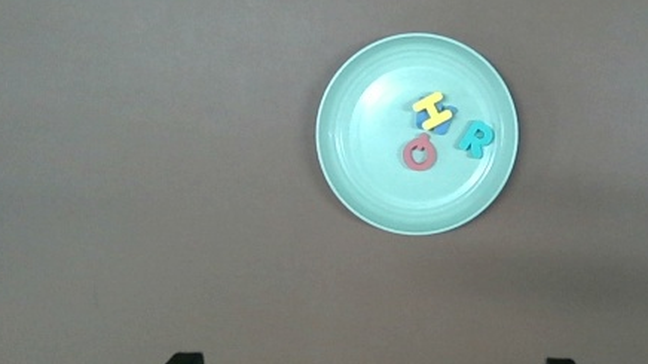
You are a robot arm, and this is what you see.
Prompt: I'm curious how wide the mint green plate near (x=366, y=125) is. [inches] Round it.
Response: 8 in

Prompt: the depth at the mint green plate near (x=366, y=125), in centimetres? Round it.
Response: 59 cm

